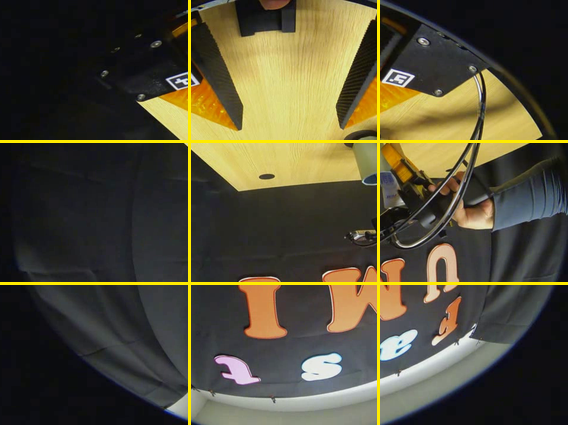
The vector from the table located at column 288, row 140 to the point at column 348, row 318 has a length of 76.4 centimetres.
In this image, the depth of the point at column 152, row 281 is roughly 58.2 centimetres.
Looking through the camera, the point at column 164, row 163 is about 71.7 centimetres away.
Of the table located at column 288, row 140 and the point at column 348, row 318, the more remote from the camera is the point at column 348, row 318.
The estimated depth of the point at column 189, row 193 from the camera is 78.2 centimetres.
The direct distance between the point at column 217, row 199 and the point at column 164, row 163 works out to 33.4 centimetres.
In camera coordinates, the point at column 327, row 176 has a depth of 71.5 centimetres.
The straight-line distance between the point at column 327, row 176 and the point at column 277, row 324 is 70.3 centimetres.
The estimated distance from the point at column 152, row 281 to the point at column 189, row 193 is 47.4 centimetres.
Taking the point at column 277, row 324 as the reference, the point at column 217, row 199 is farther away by 14.8 centimetres.
